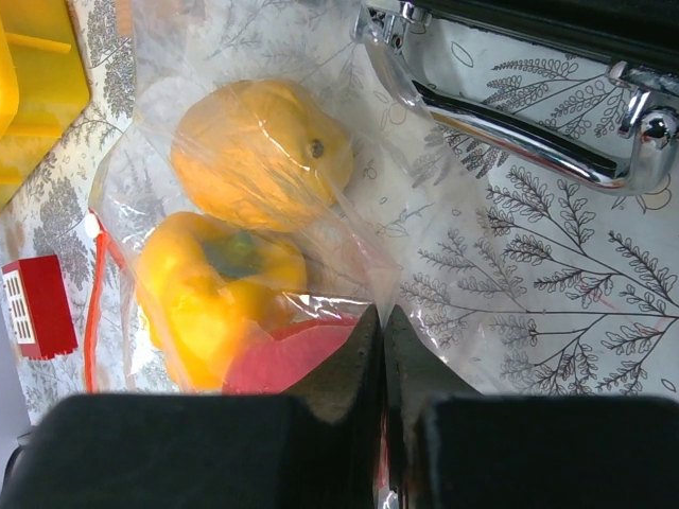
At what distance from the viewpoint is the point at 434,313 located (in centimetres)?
19.2

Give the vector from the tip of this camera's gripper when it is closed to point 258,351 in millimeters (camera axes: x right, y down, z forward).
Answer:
(-45, 16, 27)

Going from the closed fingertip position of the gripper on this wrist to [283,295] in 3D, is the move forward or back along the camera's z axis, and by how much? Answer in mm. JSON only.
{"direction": "forward", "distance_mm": 40}

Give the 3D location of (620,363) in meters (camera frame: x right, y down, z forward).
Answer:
(0.094, 0.037, 0.144)

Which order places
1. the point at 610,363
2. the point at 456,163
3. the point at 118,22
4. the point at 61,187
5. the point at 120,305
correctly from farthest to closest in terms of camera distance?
the point at 61,187 → the point at 120,305 → the point at 118,22 → the point at 456,163 → the point at 610,363

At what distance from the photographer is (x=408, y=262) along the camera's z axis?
0.196 metres

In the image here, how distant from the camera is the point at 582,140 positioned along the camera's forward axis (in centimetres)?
14.2

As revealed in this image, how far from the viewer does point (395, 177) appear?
0.641ft

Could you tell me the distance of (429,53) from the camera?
0.574ft

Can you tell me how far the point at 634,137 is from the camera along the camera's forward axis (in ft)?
0.353

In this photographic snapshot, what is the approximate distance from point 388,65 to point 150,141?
21.8cm

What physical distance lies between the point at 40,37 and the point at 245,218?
0.283 metres

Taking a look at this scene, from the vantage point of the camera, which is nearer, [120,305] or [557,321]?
[557,321]

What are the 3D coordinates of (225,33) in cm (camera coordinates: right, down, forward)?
(-6.1, -12.0, 25.7)

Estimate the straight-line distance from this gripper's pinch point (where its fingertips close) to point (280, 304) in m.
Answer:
0.054

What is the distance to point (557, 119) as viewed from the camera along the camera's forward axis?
5.77 inches

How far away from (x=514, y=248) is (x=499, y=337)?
36mm

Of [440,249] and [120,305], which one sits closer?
[440,249]

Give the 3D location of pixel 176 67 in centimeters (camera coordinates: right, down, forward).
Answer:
(-9.8, -11.4, 29.1)

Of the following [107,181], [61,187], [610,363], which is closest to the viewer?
[610,363]

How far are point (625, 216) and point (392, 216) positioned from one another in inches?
3.64

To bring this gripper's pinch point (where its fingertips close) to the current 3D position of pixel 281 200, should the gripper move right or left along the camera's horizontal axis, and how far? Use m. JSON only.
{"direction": "left", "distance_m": 0.036}

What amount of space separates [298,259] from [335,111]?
0.238 feet

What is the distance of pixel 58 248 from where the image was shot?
48.2 centimetres

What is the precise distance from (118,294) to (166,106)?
0.585 feet

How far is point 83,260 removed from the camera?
0.445 meters

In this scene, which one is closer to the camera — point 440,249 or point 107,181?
point 440,249
